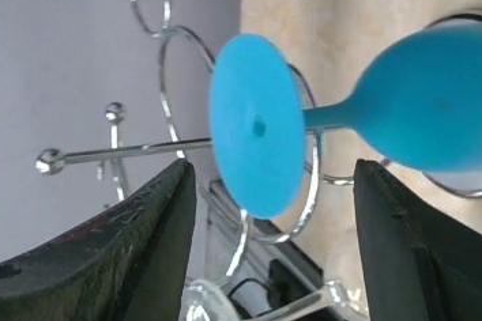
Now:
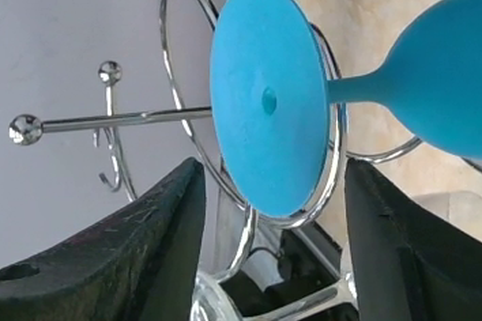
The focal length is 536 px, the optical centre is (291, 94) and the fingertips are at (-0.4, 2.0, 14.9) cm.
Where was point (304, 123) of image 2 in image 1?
[287, 143]
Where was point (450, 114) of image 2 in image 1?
[406, 133]
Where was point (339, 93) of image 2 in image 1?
[315, 119]
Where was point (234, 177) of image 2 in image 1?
[230, 190]
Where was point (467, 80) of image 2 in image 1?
[419, 105]
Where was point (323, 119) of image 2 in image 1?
[301, 136]
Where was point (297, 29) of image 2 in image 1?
[279, 67]
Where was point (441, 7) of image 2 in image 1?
[396, 47]
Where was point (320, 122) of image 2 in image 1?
[299, 138]
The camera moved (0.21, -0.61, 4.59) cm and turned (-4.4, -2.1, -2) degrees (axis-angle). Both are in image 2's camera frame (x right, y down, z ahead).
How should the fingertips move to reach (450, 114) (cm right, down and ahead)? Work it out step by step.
Match in image 1: (406, 133)
Lens distortion: small
With the camera's turn undone = (406, 133) rotated by (4.4, 2.1, 2) degrees = (426, 96)
Disparity in x = 426 - 450 = -24 px
Pixels from centre = 426 - 291 = 135 px
Depth = (focal length * move right - pixels from centre * move ahead) / disparity = (536 * 0.21 - 135 * 4.59) / (-24) = (112.56 - 619.65) / (-24) = -507.09 / (-24) = 21.1 cm
Right of the camera = (x - centre x) * depth / focal length = (450 - 291) * 21.1 / 536 = 6.3 cm
Down from the camera = (y - centre y) * depth / focal length = (114 - 94) * 21.1 / 536 = 0.8 cm
From the fingertips = (right, down, depth) - fingertips = (6.3, 0.8, 21.1) - (-0.4, 2.0, 14.9) = (6.7, -1.2, 6.2) cm
Between the fingers? no
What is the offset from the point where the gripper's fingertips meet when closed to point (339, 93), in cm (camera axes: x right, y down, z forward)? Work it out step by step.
Match in image 1: (315, 119)
Lens distortion: small
With the camera's turn undone = (315, 119) rotated by (4.4, 2.1, 2) degrees = (335, 79)
Disparity in y = 79 - 93 = -14 px
Pixels from centre = 79 - 94 = -15 px
Depth = (focal length * move down - pixels from centre * move ahead) / disparity = (536 * (-0.61) - (-15) * 4.59) / (-14) = (-326.96 - (-68.85)) / (-14) = -258.11 / (-14) = 18.4 cm
Right of the camera = (x - centre x) * depth / focal length = (339 - 291) * 18.4 / 536 = 1.6 cm
Down from the camera = (y - centre y) * depth / focal length = (93 - 94) * 18.4 / 536 = 0.0 cm
From the fingertips = (right, down, depth) - fingertips = (1.6, 0.0, 18.4) - (-0.4, 2.0, 14.9) = (2.0, -2.0, 3.5) cm
Between the fingers? no
